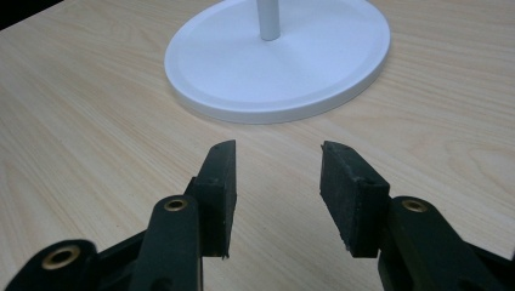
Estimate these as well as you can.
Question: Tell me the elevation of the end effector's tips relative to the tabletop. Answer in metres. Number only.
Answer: 0.053

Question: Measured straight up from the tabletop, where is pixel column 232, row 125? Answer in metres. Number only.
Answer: 0.000

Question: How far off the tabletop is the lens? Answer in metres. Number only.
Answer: 0.146

